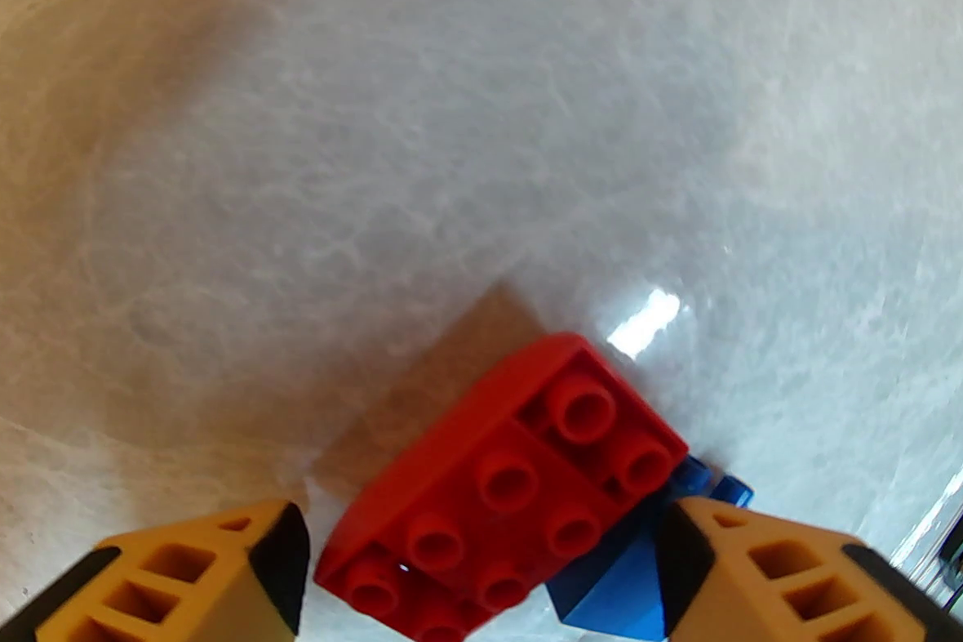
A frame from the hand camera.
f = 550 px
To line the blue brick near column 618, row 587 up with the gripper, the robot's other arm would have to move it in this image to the left.
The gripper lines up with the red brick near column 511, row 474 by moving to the right.
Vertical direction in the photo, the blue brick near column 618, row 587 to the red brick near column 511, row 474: up.
